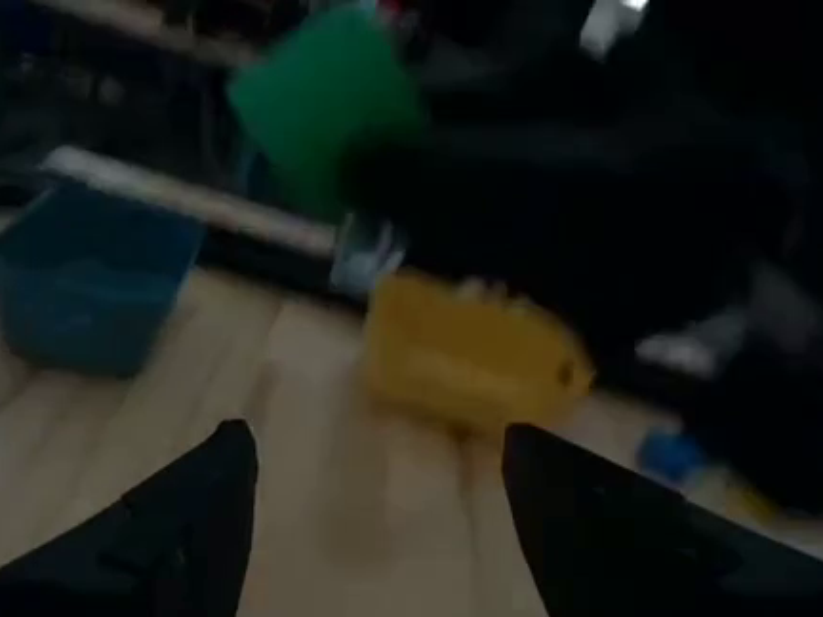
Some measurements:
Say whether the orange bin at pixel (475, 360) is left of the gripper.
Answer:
No.
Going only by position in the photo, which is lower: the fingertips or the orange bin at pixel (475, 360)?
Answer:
The fingertips.
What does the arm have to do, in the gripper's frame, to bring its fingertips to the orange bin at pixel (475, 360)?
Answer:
3.8 in right, then 4.5 in down, then 13.7 in forward.
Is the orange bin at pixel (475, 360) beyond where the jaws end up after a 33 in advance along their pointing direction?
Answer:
No.
